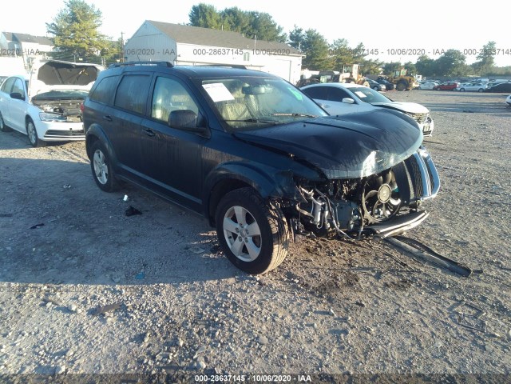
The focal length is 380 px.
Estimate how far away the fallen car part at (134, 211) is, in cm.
515.6
